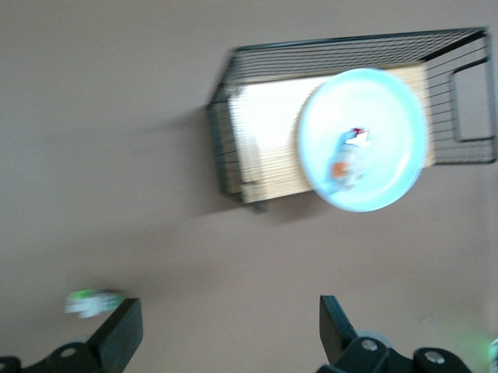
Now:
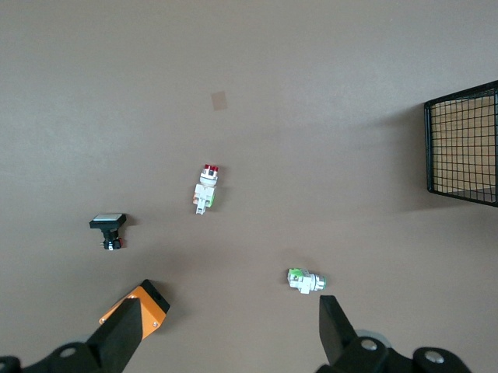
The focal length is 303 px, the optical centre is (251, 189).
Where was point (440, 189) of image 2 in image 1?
[231, 189]
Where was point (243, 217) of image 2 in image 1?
[11, 241]
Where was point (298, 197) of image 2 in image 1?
[78, 212]
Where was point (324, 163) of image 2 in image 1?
[104, 172]
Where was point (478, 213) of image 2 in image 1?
[272, 209]
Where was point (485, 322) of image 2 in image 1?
[294, 314]
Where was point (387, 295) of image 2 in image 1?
[195, 304]
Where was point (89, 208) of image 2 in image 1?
out of view
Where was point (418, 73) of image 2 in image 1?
[193, 75]
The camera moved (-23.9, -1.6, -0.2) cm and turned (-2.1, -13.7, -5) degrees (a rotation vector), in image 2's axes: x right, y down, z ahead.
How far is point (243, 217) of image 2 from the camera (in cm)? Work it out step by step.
Same point in image 1: (11, 241)
Lens distortion: small
Without the rotation = (11, 241) rotated by (2.1, 13.7, 5) degrees = (110, 208)
Shift in x = 110 - 243 = -133 px
Pixels from centre = 110 - 251 = -141 px
Depth = (focal length · move right - pixels from centre · move ahead) / shift = (303 · (-23.9) - (-141) · (-0.2)) / (-133) = (-7241.7 - 28.2) / (-133) = -7269.9 / (-133) = 54.7 cm
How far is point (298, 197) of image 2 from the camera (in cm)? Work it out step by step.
Same point in image 1: (78, 212)
Lens distortion: small
Without the rotation = (78, 212) rotated by (2.1, 13.7, 5) degrees = (163, 188)
Shift in x = 163 - 298 = -135 px
Pixels from centre = 163 - 251 = -88 px
Depth = (focal length · move right - pixels from centre · move ahead) / shift = (303 · (-23.9) - (-88) · (-0.2)) / (-135) = (-7241.7 - 17.6) / (-135) = -7259.3 / (-135) = 53.8 cm
